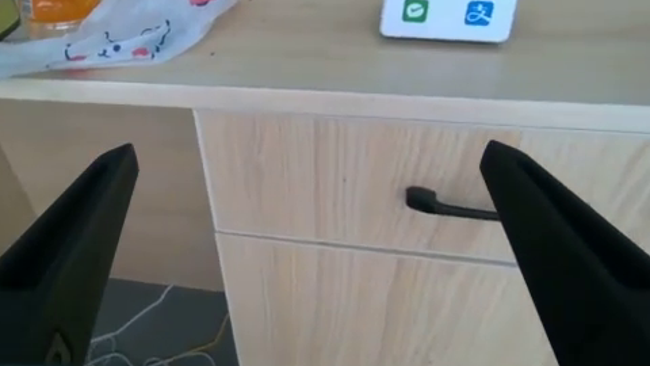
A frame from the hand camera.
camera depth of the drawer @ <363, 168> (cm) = 33.7
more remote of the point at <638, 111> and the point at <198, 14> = point at <198, 14>
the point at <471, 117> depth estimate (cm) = 29.7
